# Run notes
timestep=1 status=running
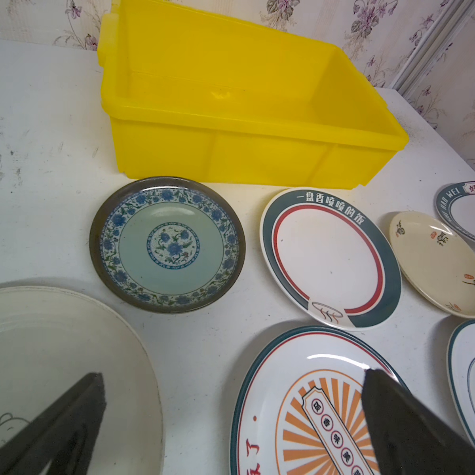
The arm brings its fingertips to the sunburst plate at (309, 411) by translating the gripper 6.4 cm to the right, 13.9 cm down and 7.7 cm forward.
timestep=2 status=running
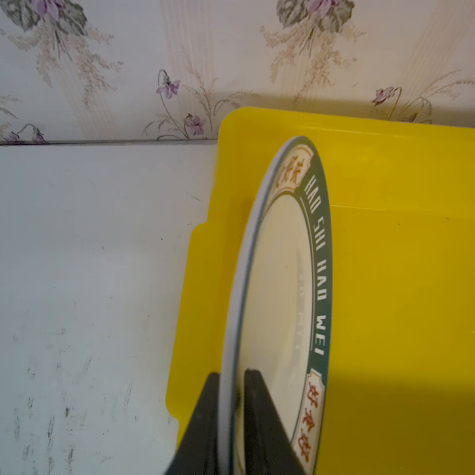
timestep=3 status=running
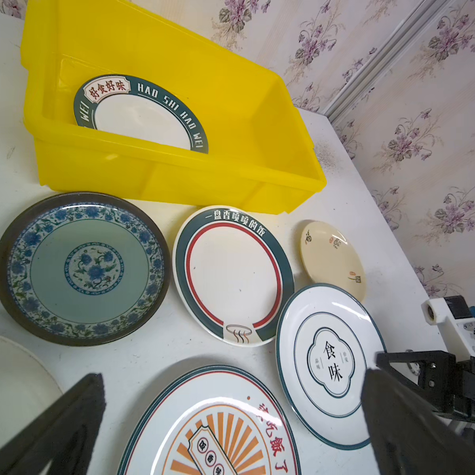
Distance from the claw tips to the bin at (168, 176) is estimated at 24.1 cm.
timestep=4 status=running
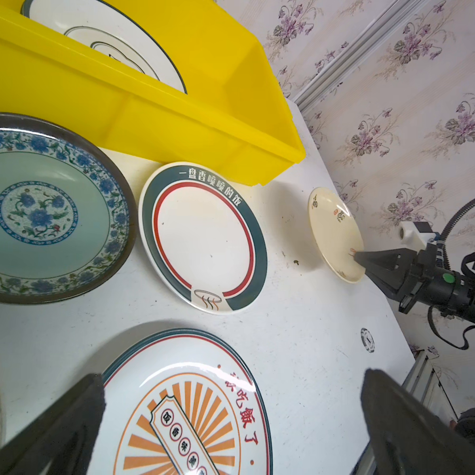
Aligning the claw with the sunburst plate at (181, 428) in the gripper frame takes 4.2 cm to the left and 14.1 cm down.
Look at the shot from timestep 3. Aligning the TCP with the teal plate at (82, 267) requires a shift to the left.
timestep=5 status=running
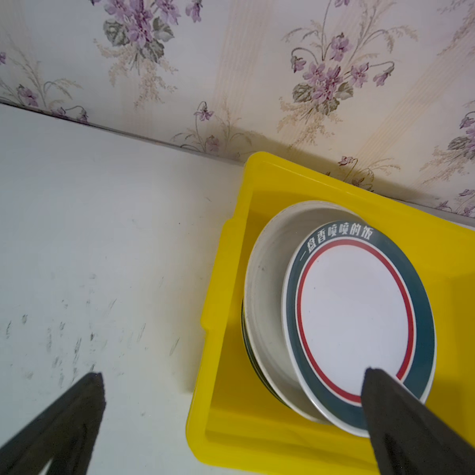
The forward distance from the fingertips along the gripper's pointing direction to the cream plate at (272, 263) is 15.8 cm.
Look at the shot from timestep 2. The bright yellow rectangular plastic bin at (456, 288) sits 23.0 cm from the gripper's fingertips.
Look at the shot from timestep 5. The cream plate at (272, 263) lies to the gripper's right.
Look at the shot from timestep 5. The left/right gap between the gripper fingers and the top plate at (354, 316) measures 12.3 cm to the right.
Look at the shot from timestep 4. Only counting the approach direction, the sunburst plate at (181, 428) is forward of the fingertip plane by 6.7 cm.
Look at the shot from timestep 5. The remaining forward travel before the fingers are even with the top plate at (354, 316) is 14.4 cm.
